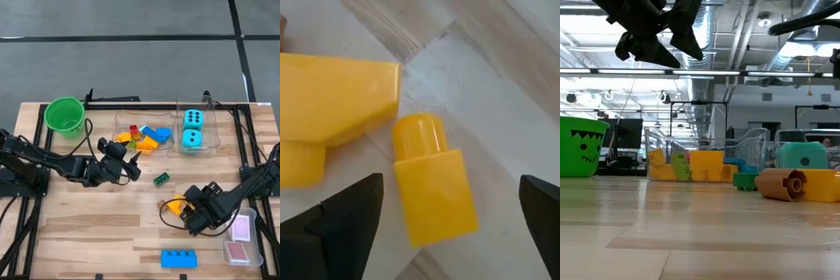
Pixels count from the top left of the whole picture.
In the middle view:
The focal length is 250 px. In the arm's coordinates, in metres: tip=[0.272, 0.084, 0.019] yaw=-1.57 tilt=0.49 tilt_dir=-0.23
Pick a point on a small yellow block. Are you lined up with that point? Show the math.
Small yellow block: pixel (432, 180)
Going straight down, the gripper lands at: (451, 183)
Gap right in the image ≈ -0.008 m
Gap up in the image ≈ 0.002 m
Image right, in the arm's axes = (cos(yaw), sin(yaw)) = (cos(-1.57), sin(-1.57)) = (0.001, -1.000)
Image up, in the arm's axes = (-sin(yaw), cos(yaw)) = (1.000, 0.001)
Move = gap right × image right + gap up × image up = -0.008 × (0.001, -1.000) + 0.002 × (1.000, 0.001) = (0.002, 0.008) m
Target = tip + move = (0.272, 0.084) + (0.002, 0.008) = (0.274, 0.092) m
Length of the move = √(0.002² + 0.008²) = 0.008 m
Lined up (within 0.02 m)? 0.008 < 0.02, so yes
